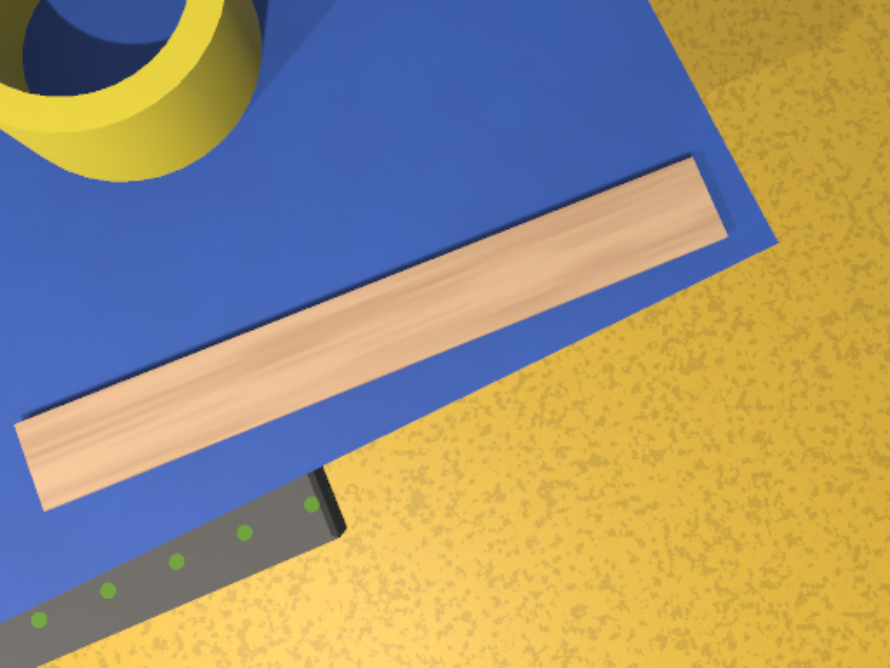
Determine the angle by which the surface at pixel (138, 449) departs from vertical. 90°
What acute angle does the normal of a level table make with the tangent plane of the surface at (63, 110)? 90°
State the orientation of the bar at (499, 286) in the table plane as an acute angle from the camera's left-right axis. 22°
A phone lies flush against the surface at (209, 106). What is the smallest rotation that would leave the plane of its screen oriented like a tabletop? 90°
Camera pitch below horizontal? 84°
